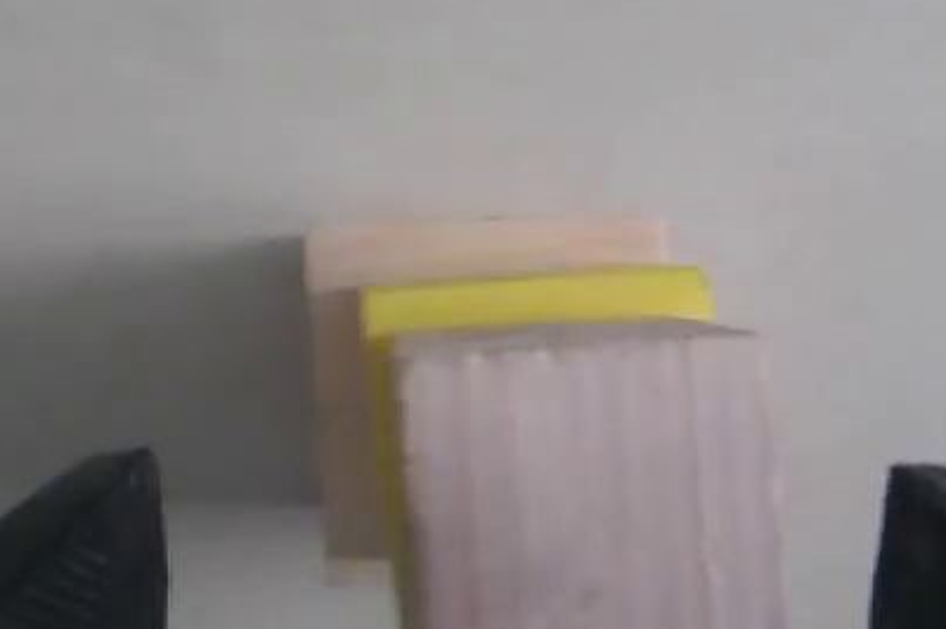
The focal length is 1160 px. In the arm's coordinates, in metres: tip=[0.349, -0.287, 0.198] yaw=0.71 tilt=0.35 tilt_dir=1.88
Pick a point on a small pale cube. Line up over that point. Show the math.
Small pale cube: at (592, 464)
Going straight down, the gripper lands at: (504, 476)
Error right in the image ~ 0.011 m
Error up in the image ~ 0.001 m
Image right, in the arm's axes = (cos(yaw), sin(yaw)) = (cos(0.71), sin(0.71)) = (0.758, 0.652)
Image up, in the arm's axes = (-sin(yaw), cos(yaw)) = (-0.652, 0.758)
Move = error right * image right + error up * image up = 0.011 * (0.758, 0.652) + 0.001 * (-0.652, 0.758) = (0.008, 0.008) m
Target = tip + move = (0.349, -0.287) + (0.008, 0.008) = (0.357, -0.279) m
Length of the move = sqrt(0.008**2 + 0.008**2) = 0.011 m
Lined up to begin with (within 0.02 m)? 0.011 < 0.02, so yes
